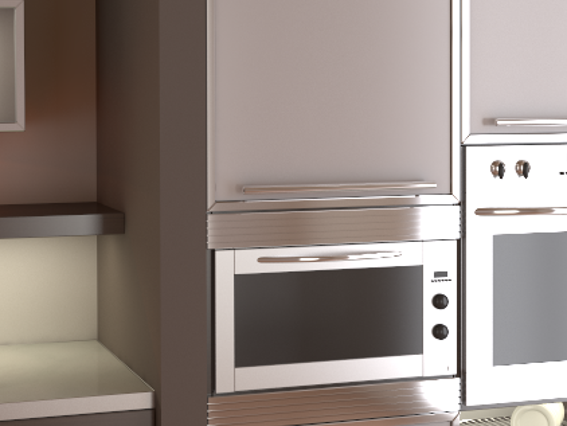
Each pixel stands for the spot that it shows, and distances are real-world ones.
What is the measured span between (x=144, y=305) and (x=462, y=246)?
728 millimetres

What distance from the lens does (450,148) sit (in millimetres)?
2705

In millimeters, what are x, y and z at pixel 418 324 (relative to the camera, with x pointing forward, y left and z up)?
(2705, -296, -244)

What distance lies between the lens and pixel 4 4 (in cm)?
258

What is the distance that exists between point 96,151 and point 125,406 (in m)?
0.76

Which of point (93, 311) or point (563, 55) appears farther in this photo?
point (93, 311)

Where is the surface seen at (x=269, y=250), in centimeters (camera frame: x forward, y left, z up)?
(256, 3, -8)

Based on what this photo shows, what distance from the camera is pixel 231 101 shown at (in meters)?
2.50

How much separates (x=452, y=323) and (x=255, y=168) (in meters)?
0.58

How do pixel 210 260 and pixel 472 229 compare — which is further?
pixel 472 229

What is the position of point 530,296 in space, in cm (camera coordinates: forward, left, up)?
(280, -56, -19)

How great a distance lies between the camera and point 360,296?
2.65m

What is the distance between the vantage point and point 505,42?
2730 mm

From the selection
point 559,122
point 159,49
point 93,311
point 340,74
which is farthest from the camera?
point 93,311

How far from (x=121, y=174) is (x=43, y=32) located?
45cm

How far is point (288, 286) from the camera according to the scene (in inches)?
102

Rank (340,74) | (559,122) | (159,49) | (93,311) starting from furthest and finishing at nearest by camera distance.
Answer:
(93,311) → (559,122) → (340,74) → (159,49)

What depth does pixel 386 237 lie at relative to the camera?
2.66 meters

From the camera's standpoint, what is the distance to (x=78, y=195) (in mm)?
2998

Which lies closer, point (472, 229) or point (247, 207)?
point (247, 207)

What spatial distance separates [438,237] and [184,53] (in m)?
0.72

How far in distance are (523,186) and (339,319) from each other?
53 cm

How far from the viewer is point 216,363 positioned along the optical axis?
99.9 inches
